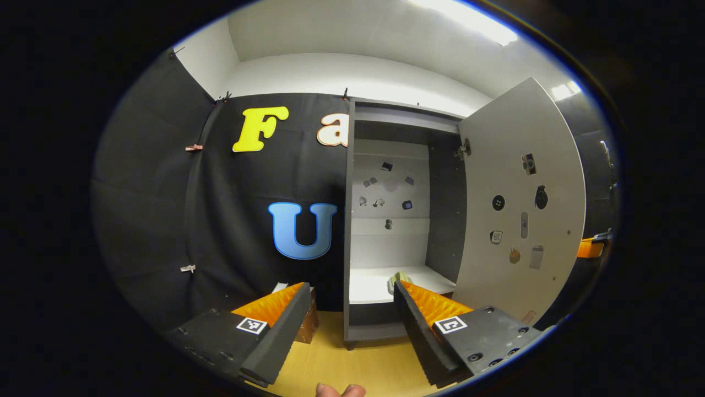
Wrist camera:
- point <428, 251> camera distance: 69.8 centimeters
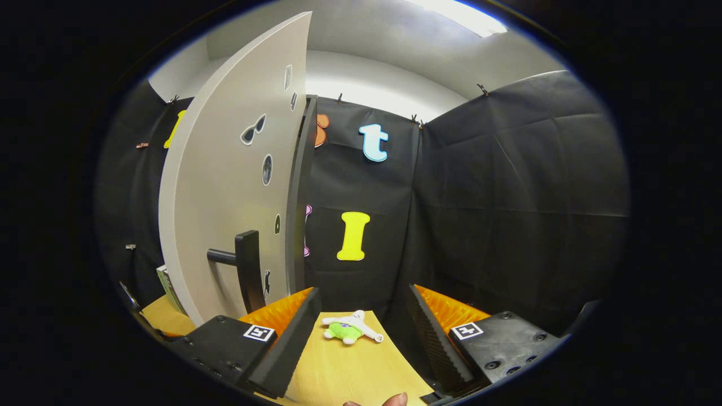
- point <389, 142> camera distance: 109.8 centimeters
